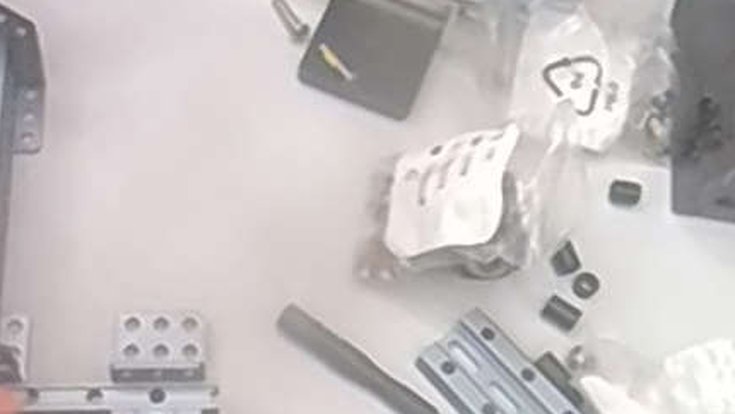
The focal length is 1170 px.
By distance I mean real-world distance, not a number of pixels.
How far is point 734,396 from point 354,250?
0.115 metres

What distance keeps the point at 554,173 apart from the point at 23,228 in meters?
0.159

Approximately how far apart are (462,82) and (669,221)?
0.254 feet

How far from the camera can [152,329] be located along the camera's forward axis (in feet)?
1.051

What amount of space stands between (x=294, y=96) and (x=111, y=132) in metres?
0.058

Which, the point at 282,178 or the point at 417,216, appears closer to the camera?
the point at 417,216

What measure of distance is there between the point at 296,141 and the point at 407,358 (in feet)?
0.257

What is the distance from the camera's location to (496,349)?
330mm

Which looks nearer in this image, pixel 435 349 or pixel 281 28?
pixel 435 349

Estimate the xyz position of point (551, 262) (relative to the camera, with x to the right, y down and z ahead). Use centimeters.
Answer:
(5.4, 1.6, 34.8)

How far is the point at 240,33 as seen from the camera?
1.223ft

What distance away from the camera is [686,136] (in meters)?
0.373

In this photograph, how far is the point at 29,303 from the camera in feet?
1.053

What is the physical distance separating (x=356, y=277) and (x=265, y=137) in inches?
2.15

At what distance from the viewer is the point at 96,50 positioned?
0.362 meters

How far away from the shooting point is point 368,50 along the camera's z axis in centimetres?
37.3

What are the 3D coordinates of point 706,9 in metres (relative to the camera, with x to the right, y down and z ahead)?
(0.111, -0.065, 0.393)

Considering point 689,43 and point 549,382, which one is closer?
point 549,382

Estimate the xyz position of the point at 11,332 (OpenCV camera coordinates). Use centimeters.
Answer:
(-9.8, 3.5, 31.6)

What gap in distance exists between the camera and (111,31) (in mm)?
366

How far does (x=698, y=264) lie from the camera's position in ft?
1.193
